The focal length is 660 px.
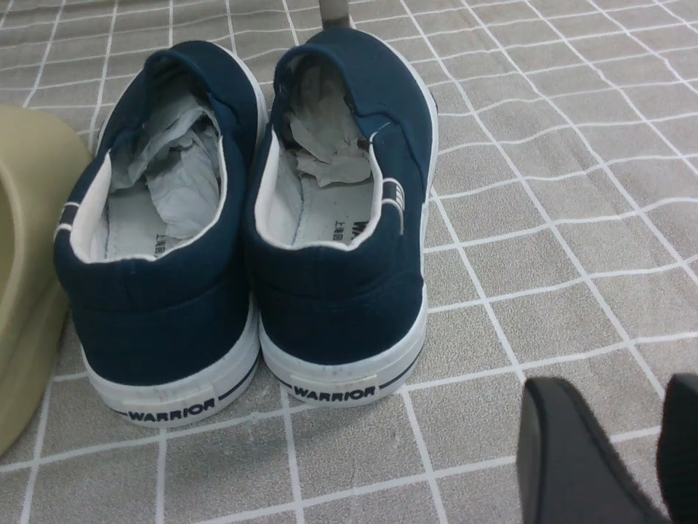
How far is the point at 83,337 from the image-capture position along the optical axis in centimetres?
23.5

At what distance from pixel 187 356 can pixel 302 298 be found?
0.158 ft

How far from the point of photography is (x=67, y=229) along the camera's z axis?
23.0cm

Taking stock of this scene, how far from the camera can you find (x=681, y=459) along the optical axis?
0.103m

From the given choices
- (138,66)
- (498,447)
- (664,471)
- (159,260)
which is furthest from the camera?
(138,66)

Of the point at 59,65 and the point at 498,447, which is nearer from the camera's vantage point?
the point at 498,447

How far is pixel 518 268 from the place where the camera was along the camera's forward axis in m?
0.316

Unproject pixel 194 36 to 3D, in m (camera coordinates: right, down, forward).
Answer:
(-0.119, -0.174, 0.516)

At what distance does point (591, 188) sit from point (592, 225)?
3.0 cm

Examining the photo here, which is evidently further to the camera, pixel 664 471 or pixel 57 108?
pixel 57 108

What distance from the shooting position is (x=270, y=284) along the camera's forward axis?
0.231 meters

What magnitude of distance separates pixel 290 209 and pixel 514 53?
0.266 metres

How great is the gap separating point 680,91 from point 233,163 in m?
0.311

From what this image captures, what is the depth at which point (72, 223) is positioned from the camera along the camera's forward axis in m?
0.233

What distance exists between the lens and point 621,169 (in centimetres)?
36.8

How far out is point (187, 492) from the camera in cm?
24.3

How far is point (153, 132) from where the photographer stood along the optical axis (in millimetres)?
289

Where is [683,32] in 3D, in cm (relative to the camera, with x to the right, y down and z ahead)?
(23.9, -16.4, 47.5)

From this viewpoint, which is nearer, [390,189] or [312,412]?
[390,189]

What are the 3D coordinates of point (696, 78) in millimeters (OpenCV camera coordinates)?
(225, -118, 430)

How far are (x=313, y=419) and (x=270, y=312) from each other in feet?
0.168

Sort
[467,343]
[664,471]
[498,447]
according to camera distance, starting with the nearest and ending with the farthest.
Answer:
[664,471], [498,447], [467,343]

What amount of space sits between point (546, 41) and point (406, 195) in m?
0.302
